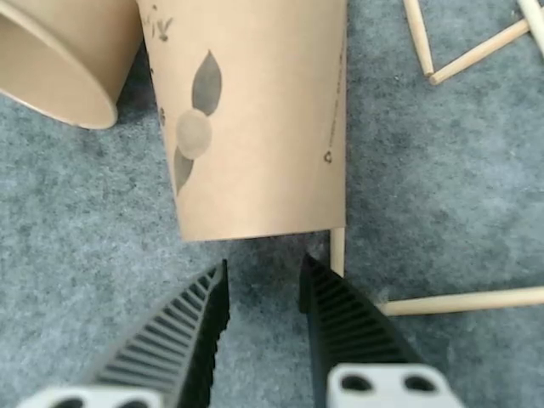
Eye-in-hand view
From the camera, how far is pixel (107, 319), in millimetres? 137 millimetres
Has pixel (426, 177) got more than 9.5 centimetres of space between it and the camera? yes
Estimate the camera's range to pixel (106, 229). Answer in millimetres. 140 millimetres
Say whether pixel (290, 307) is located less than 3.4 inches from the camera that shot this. no
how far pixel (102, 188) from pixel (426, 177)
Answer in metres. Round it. 0.11 metres
